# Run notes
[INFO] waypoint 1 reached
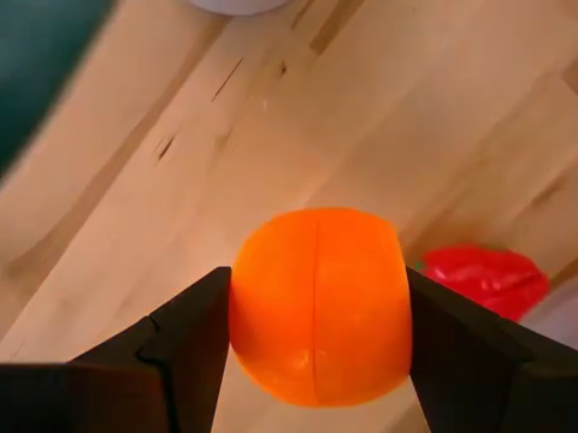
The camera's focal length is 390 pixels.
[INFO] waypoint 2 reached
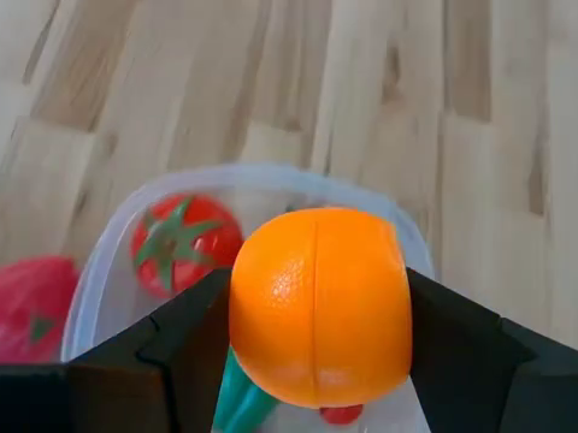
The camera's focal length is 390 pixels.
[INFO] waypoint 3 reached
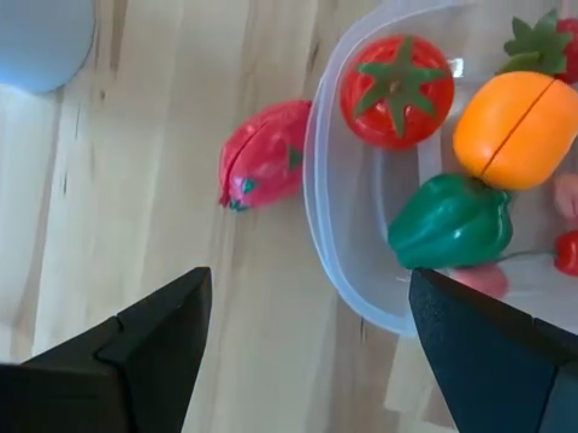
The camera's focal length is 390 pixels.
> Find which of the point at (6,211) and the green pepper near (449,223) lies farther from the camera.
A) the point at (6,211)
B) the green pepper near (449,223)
A) the point at (6,211)
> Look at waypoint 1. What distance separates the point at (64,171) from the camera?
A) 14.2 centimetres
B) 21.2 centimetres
B) 21.2 centimetres
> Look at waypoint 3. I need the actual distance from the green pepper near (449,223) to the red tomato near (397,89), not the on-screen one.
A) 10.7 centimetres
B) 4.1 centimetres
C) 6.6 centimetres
C) 6.6 centimetres
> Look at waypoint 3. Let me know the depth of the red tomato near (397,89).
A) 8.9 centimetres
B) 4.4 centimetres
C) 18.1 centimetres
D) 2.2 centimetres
C) 18.1 centimetres
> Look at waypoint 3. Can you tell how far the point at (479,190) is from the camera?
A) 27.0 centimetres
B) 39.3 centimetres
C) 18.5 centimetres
C) 18.5 centimetres
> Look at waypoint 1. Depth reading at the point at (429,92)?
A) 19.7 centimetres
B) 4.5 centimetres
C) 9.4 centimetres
A) 19.7 centimetres
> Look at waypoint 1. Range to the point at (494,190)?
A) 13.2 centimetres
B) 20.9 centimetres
B) 20.9 centimetres
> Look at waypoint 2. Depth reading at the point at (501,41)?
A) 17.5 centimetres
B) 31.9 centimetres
B) 31.9 centimetres
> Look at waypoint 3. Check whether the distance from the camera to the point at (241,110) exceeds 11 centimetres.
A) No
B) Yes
B) Yes
